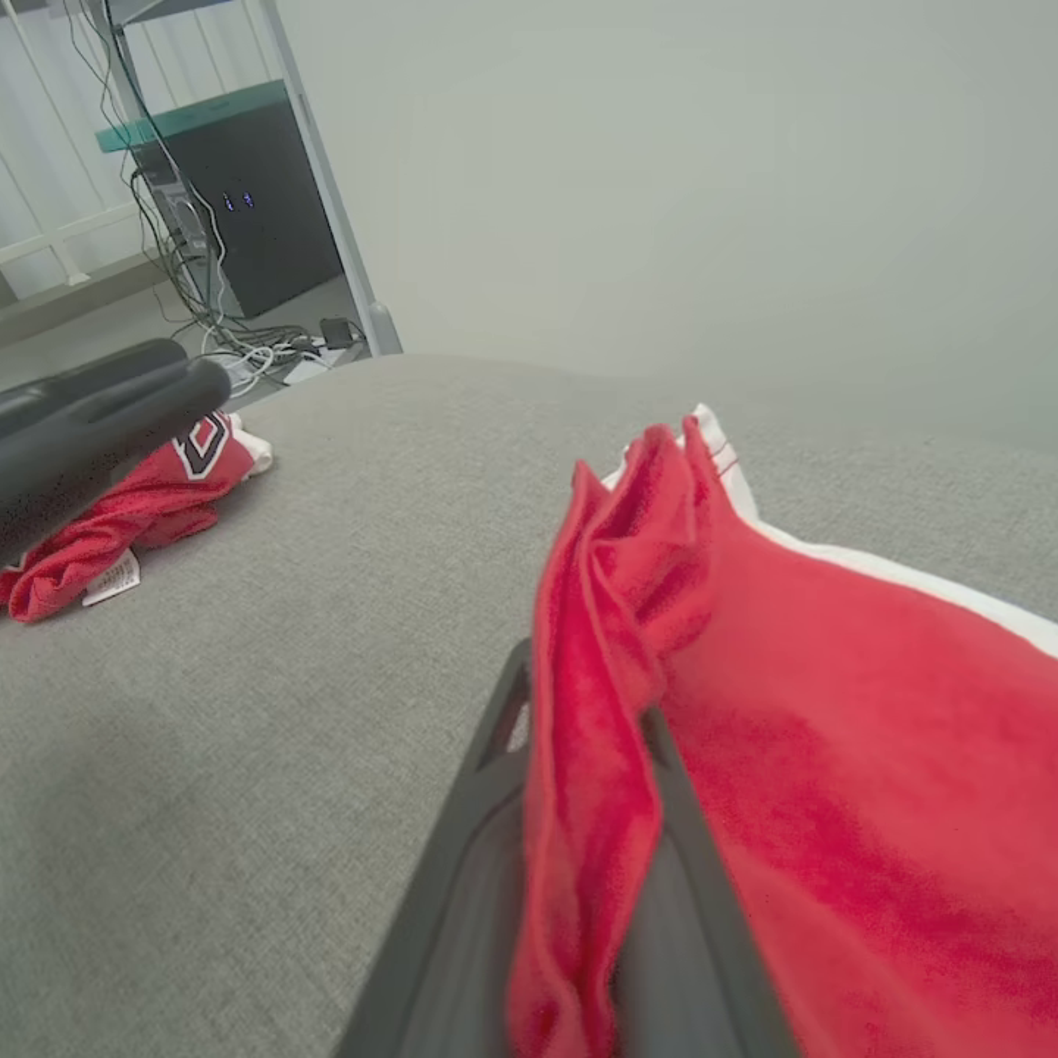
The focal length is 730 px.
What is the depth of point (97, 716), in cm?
26.2
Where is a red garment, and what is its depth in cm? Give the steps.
Location: (150, 512)
Opposite edges: (5, 608), (244, 446)
Apparent size = sqrt((244 - 5)**2 + (608 - 446)**2) = 289 px
Real size ~ 12.6 cm
Depth = focal length * real size / apparent size = 730 * 12.6 / 289 = 31.8 cm
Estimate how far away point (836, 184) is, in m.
0.567
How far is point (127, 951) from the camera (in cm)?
18.8
